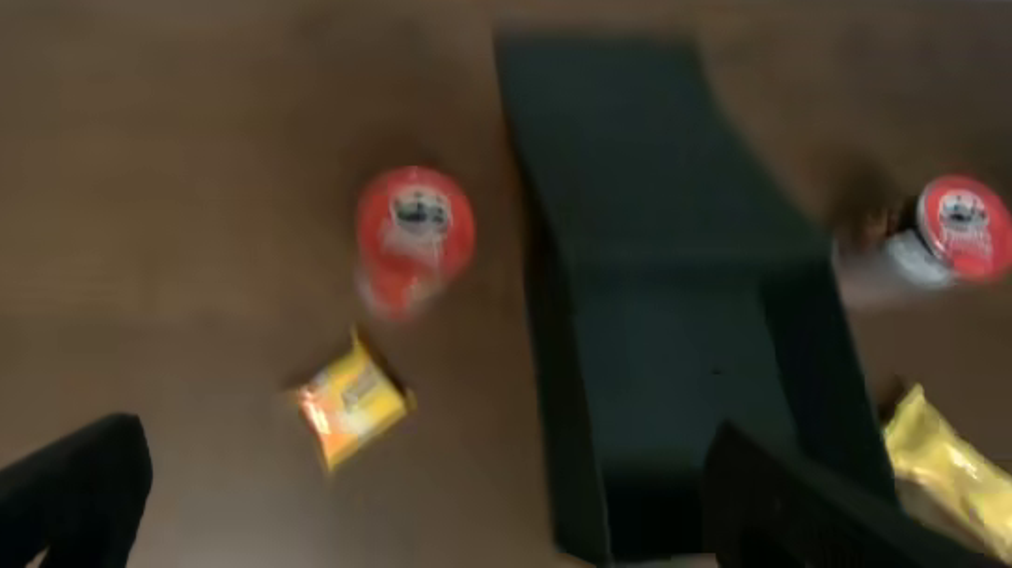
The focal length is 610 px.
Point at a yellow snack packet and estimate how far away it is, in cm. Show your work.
Position in the image: (353, 403)
Edge pixels: (312, 426), (380, 371)
Size in the image = √((380 − 312)² + (426 − 371)²) = 87 px
Physical size ≈ 5.5 cm
Depth = focal length × physical size ÷ size in the image = 610 × 5.5 ÷ 87 = 38.6 cm
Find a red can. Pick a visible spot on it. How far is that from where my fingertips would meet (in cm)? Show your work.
Where the fingertips would meet: at (415, 447), depth ≈ 9.5 cm
Red can: at (414, 222), depth ≈ 36.9 cm
Ahead = object depth − fingertip depth = 36.9 − 9.5 = 27.4 cm
Right of the fingertips ≈ -0.4 cm
Down from the fingertips ≈ -4.0 cm
Straight-line distance = √(ahead² + right² + down²) = √(27.4² + (-0.4)² + (-4.0)²) = 27.7 cm
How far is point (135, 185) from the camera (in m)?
0.455
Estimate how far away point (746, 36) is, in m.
0.589
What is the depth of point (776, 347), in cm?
46.8
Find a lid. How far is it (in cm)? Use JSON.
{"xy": [966, 226], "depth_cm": 41.9}
